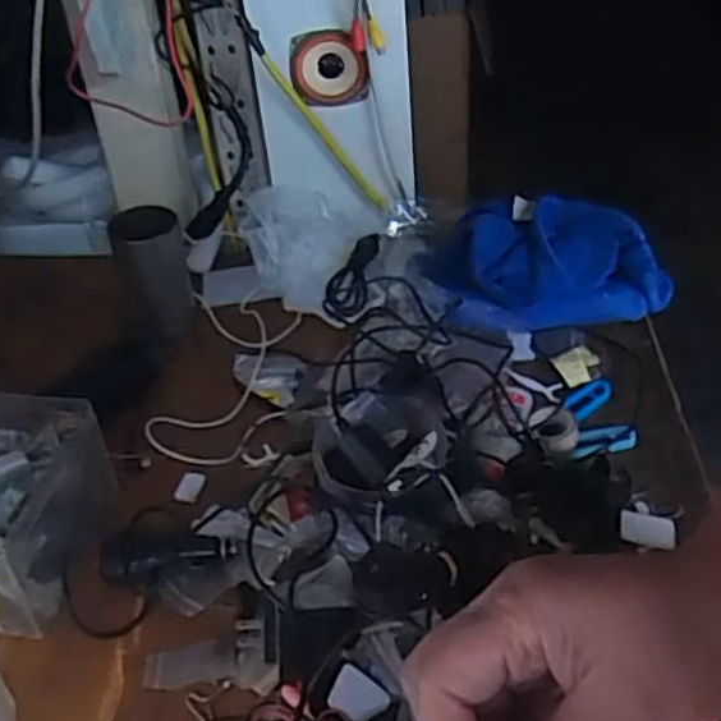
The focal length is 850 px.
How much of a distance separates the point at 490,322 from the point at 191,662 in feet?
1.23

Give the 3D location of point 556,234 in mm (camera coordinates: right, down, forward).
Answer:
(181, -117, 777)

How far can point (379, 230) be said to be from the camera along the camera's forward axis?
89.9 centimetres

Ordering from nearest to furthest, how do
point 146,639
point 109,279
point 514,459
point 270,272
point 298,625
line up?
1. point 298,625
2. point 146,639
3. point 514,459
4. point 270,272
5. point 109,279

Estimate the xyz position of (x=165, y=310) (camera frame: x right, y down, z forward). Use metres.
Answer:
(-0.187, -0.050, 0.814)

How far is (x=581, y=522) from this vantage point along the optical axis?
61.2 cm

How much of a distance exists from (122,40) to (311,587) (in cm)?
53.0

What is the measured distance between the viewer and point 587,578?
260 mm

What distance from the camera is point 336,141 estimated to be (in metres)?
0.84

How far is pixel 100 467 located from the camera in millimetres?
635

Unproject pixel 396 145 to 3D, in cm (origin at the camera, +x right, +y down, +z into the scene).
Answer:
(3.6, -21.3, 82.4)

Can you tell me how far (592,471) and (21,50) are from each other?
92.1 centimetres

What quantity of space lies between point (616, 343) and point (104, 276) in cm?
54.4

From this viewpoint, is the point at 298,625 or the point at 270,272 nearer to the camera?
the point at 298,625

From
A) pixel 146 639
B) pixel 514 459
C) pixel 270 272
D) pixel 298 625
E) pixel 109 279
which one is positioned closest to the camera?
pixel 298 625

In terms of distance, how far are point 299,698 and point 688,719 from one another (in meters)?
0.31

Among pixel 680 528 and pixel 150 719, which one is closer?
pixel 150 719

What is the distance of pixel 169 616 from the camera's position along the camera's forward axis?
59.3cm

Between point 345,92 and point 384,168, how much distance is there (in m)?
0.08

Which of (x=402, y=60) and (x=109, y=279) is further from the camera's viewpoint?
(x=109, y=279)

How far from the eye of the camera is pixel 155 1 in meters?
0.78

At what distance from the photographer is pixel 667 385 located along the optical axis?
71.1 centimetres

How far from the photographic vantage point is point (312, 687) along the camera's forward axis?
51.9 centimetres
